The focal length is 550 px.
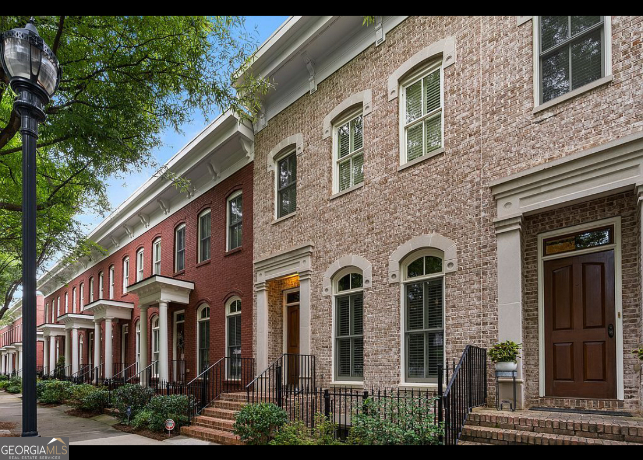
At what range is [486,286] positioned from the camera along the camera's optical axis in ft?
28.9

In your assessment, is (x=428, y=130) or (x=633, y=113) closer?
(x=633, y=113)

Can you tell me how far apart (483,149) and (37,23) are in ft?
25.3

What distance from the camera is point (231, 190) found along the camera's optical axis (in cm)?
1695

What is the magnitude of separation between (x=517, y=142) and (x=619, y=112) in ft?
5.15

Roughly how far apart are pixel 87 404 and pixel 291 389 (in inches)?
339

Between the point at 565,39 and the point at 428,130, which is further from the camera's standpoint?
the point at 428,130

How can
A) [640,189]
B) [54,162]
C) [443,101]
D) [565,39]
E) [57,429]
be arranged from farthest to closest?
[54,162]
[57,429]
[443,101]
[565,39]
[640,189]

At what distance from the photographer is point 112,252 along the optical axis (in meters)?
28.1

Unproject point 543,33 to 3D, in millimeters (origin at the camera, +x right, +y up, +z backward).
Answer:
(3462, 3071, -8594)

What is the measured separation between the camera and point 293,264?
13492mm

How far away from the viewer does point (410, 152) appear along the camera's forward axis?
1084 cm

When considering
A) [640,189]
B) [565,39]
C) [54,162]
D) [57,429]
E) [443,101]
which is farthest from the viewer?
[54,162]

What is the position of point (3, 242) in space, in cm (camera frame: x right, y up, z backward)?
(-1058, -42, -1833)

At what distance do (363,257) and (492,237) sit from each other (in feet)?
10.6

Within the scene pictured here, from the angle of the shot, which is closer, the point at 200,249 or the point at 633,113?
the point at 633,113

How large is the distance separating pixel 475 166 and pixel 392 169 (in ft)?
6.79

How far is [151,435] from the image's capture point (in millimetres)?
12289

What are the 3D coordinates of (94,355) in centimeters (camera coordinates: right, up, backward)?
(-1204, -665, -2912)

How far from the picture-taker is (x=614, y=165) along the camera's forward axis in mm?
7273

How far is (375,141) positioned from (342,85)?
1.97 m

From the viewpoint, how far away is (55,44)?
8727 mm

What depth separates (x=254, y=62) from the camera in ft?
46.2
